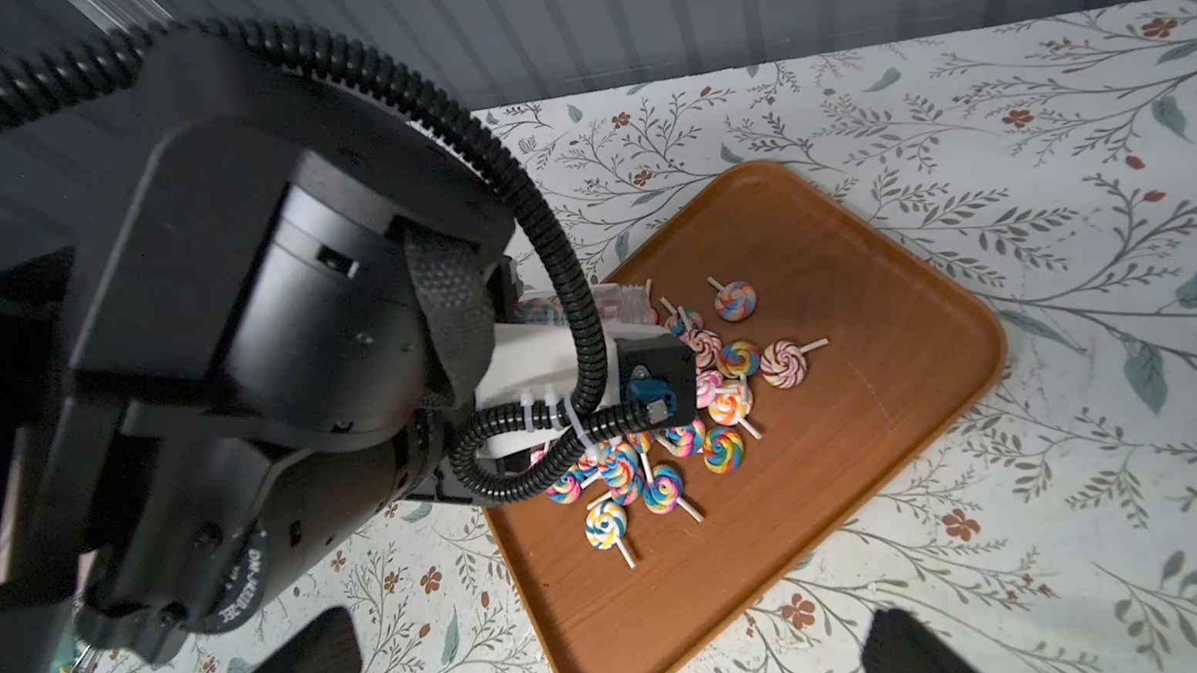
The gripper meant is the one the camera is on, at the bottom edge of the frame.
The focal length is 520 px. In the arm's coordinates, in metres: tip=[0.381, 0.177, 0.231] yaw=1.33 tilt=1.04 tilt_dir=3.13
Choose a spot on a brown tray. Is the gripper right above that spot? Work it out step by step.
Brown tray: pixel (908, 363)
Where the gripper would land: (774, 663)
Error right in the image ≈ 0.095 m
Error up in the image ≈ 0.137 m
Image right, in the arm's axes = (cos(yaw), sin(yaw)) = (cos(1.33), sin(1.33)) = (0.238, 0.971)
Image up, in the arm's axes = (-sin(yaw), cos(yaw)) = (-0.971, 0.238)
Move = error right × image right + error up × image up = 0.095 × (0.238, 0.971) + 0.137 × (-0.971, 0.238) = (-0.110, 0.125) m
Target = tip + move = (0.381, 0.177) + (-0.110, 0.125) = (0.271, 0.302) m
Distance to move = √((-0.110)² + 0.125²) = 0.167 m
Lined up (within 0.02 m)? 0.167 ≥ 0.02, so no
